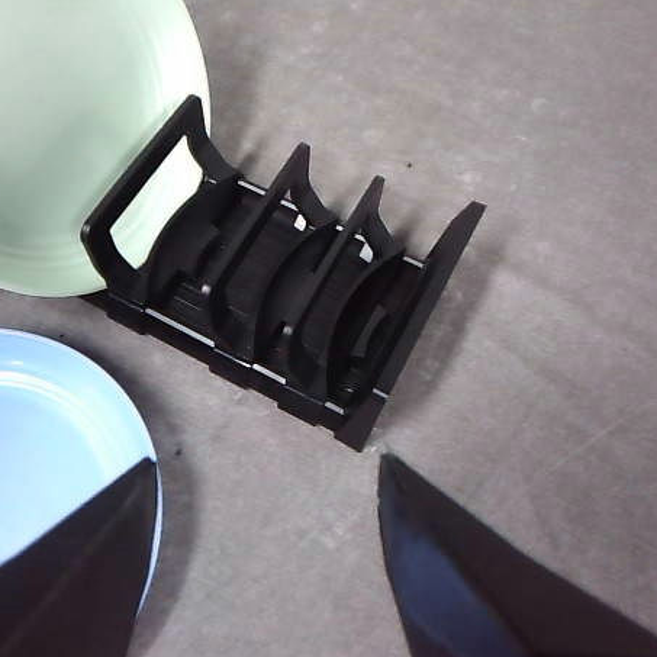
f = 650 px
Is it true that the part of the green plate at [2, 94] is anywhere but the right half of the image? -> Yes
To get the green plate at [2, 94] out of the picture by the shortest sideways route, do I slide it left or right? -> Left
